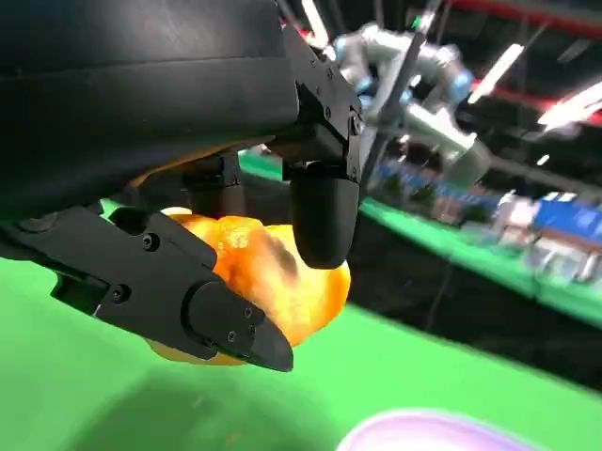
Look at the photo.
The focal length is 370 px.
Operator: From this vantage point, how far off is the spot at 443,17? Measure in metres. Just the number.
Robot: 4.509
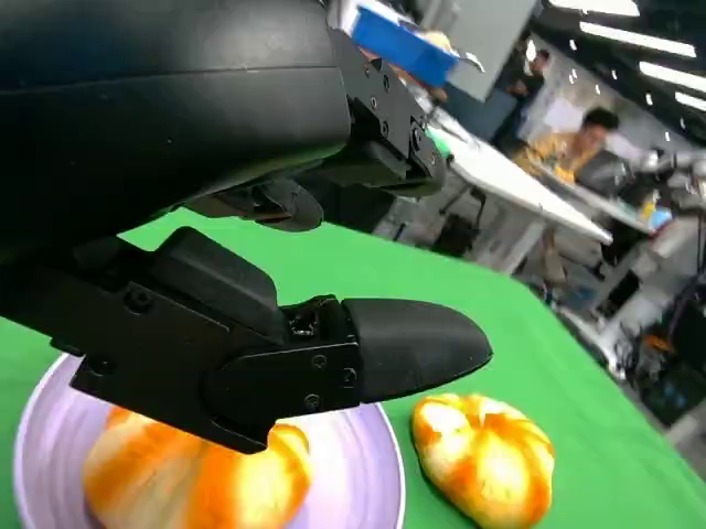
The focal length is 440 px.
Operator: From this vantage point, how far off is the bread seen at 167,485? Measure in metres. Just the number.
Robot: 0.173
